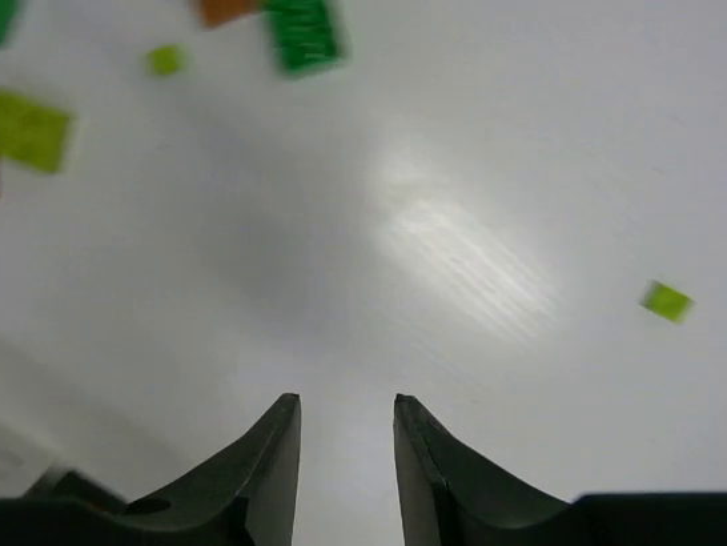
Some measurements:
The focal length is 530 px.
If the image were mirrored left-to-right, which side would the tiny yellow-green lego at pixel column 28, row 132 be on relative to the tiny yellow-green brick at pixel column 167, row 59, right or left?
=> right
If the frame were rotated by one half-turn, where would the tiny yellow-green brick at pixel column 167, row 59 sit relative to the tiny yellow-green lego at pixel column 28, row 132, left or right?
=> left
